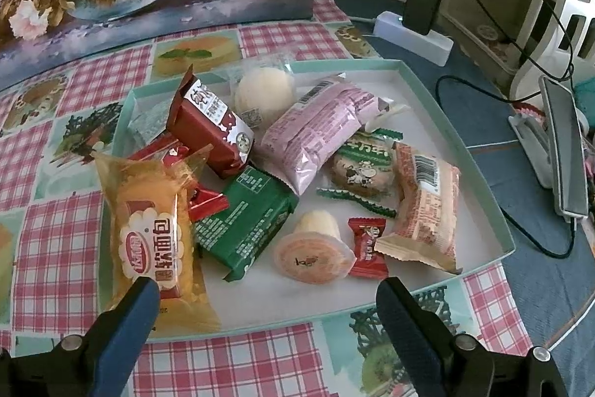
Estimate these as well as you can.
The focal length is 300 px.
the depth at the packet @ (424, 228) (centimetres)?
About 17.5 cm.
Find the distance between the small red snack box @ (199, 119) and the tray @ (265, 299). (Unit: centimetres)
About 12.6 cm.
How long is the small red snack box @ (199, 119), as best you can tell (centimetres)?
About 6.8 cm.
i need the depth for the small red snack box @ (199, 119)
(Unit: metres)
About 0.190 m.
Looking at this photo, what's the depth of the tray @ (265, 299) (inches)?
About 7.6 in.
